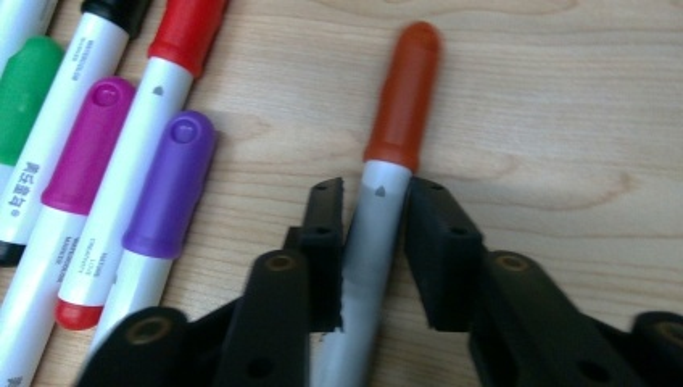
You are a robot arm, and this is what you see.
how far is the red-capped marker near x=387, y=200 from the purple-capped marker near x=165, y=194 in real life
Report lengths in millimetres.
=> ~68 mm
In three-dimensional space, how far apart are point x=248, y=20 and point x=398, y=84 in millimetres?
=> ~63 mm
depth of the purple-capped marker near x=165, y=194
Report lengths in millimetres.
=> ~107 mm
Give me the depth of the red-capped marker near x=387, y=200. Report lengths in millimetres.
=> ~93 mm
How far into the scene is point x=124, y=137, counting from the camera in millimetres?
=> ~112 mm
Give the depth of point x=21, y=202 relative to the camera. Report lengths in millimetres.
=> ~113 mm
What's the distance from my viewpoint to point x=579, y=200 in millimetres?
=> ~107 mm
